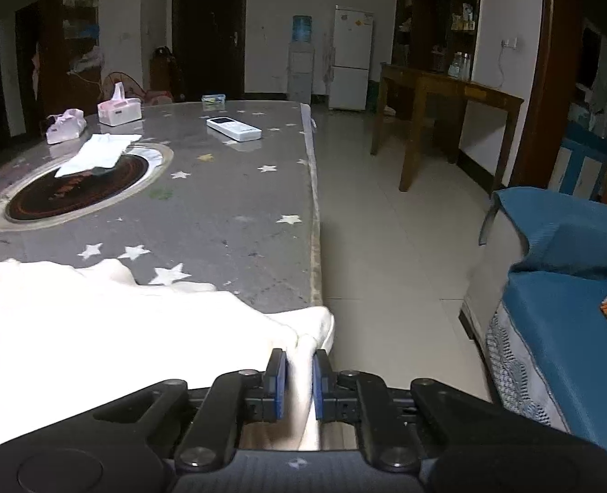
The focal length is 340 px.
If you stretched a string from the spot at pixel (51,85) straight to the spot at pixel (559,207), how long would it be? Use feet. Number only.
13.8
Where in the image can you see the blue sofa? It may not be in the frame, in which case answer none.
(580,306)
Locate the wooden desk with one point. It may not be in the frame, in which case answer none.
(415,126)
